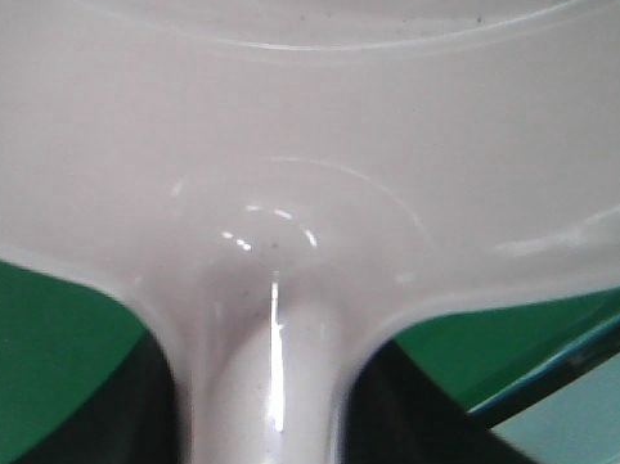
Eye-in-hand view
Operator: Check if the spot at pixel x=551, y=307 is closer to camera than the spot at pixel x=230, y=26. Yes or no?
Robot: no
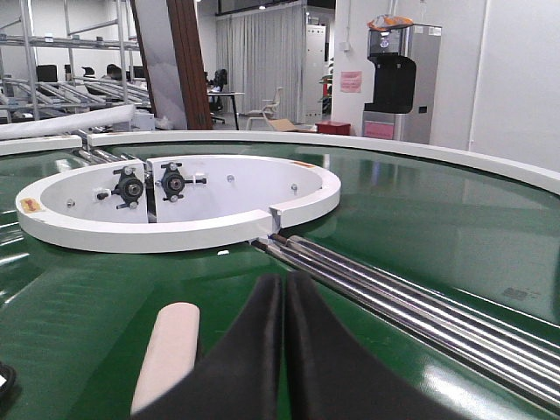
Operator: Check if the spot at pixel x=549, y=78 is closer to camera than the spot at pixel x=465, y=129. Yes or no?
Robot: yes
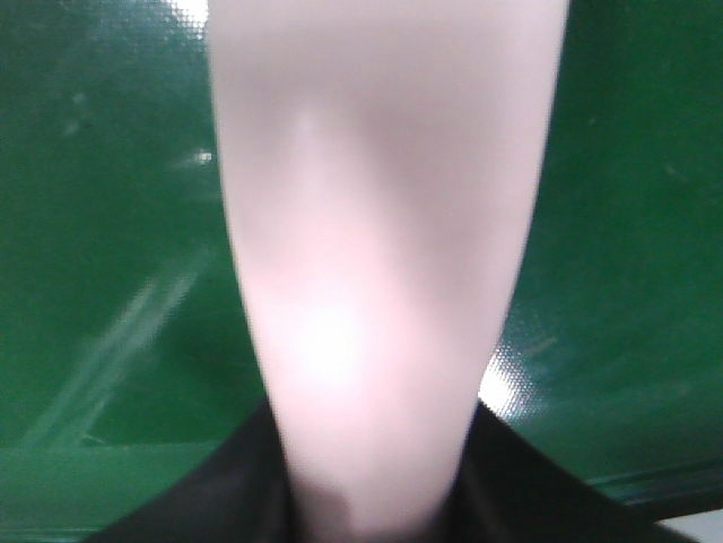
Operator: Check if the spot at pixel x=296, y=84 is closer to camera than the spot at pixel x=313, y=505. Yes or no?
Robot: yes
